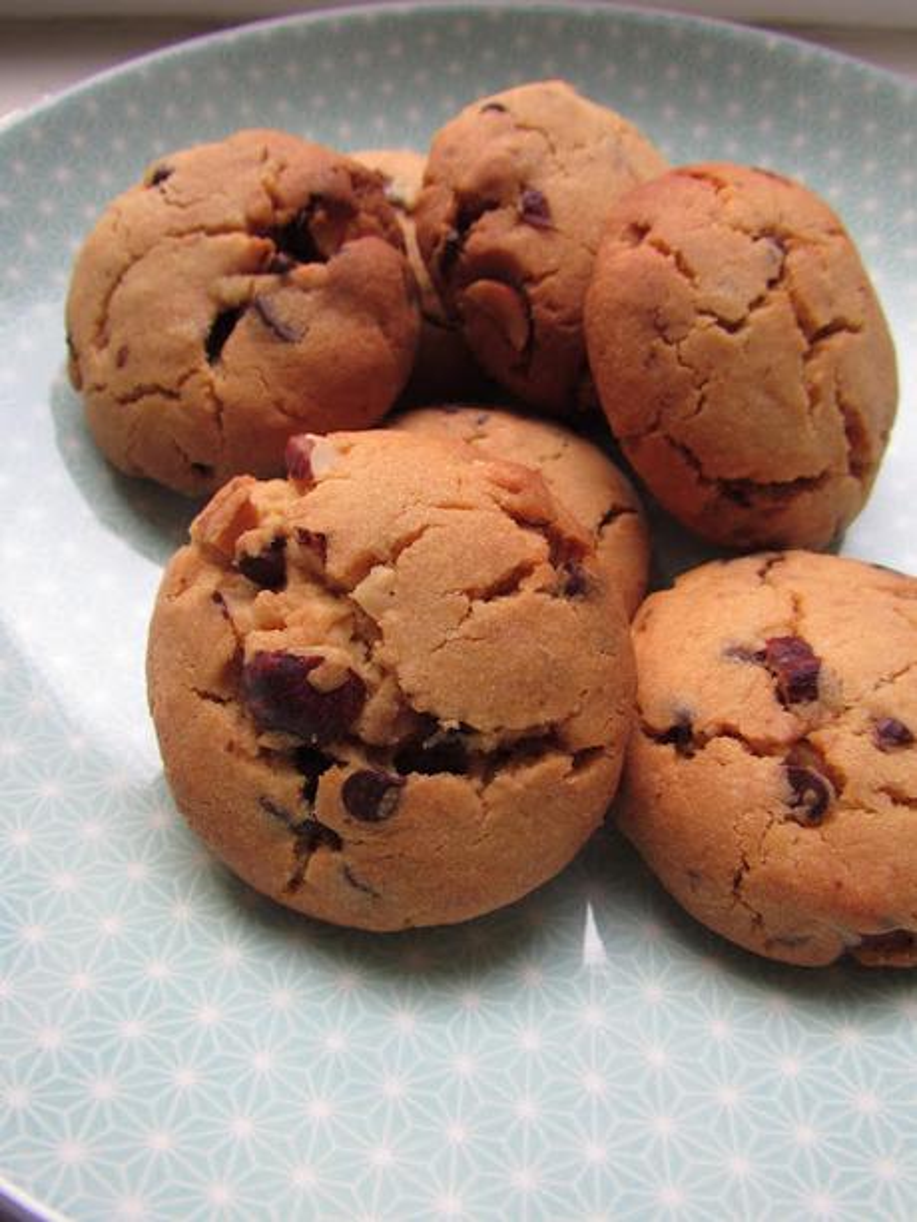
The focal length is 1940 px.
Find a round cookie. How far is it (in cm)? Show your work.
Position in the image: (391, 682)
Endpoints: (292, 443), (495, 906)
Apparent size = sqrt((495 - 292)**2 + (906 - 443)**2) = 506 px
Physical size ~ 5.7 cm
Depth = focal length * physical size / apparent size = 1940 * 5.7 / 506 = 21.9 cm
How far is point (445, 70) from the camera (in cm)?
31.5
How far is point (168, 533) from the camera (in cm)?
26.5
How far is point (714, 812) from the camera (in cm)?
22.3
